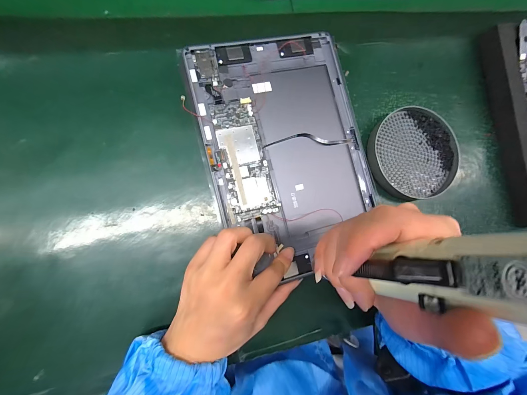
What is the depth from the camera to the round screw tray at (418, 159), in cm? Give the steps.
Edges: (412, 105), (412, 200)
Actual size across the line of sight ~ 11.9 cm
Size in pixels = 200 - 105 = 95 px
Focal length ~ 240 px
Depth = focal length * actual size / size in pixels = 240 * 11.9 / 95 = 30.1 cm
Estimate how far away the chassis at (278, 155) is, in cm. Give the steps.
Edges: (254, 40), (309, 271)
Actual size across the line of sight ~ 25.6 cm
Size in pixels = sqrt((309 - 254)**2 + (271 - 40)**2) = 237 px
Depth = focal length * actual size / size in pixels = 240 * 25.6 / 237 = 25.9 cm
